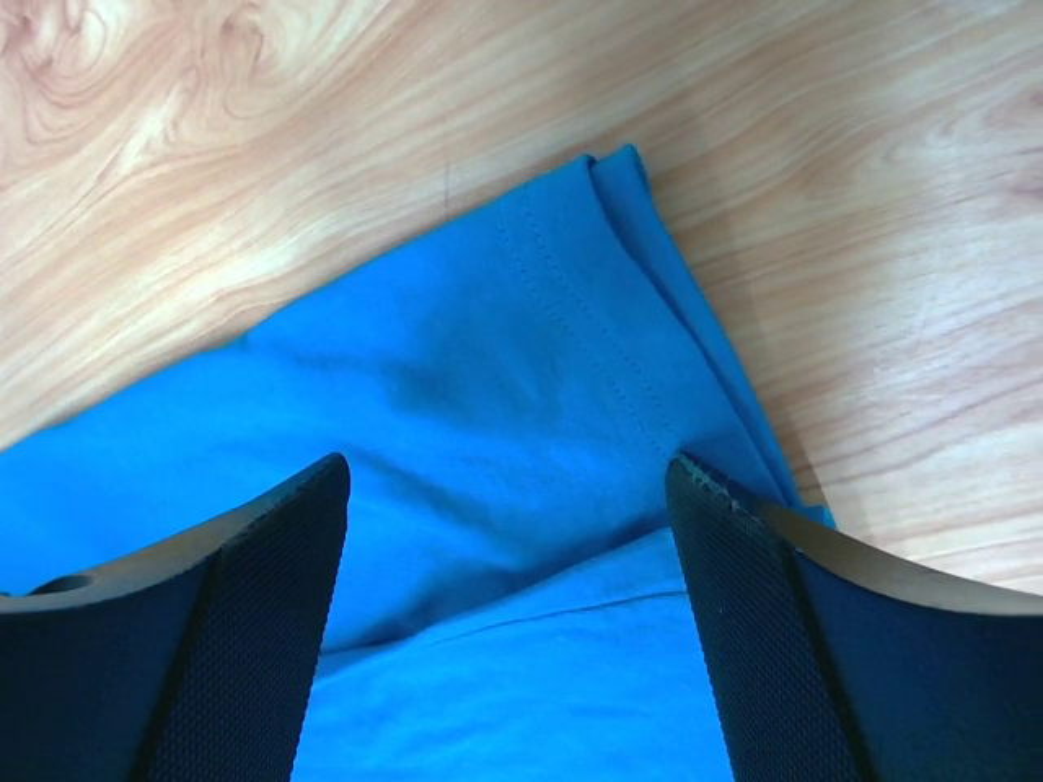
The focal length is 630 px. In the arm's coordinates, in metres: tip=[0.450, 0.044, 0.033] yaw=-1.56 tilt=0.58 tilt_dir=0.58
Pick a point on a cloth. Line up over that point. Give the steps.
Cloth: at (509, 375)
Spot straight below the gripper: (522, 456)
Error right in the picture ≈ -0.003 m
Error up in the picture ≈ 0.021 m
Picture right, in the arm's axes = (cos(yaw), sin(yaw)) = (cos(-1.56), sin(-1.56)) = (0.011, -1.000)
Picture up, in the arm's axes = (-sin(yaw), cos(yaw)) = (1.000, 0.011)
Move = error right × picture right + error up × picture up = -0.003 × (0.011, -1.000) + 0.021 × (1.000, 0.011) = (0.021, 0.003) m
Goal = tip + move = (0.450, 0.044) + (0.021, 0.003) = (0.471, 0.047) m
Length of the move = √(0.021² + 0.003²) = 0.021 m
Lined up already (within 0.02 m)? 0.021 ≥ 0.02, so no
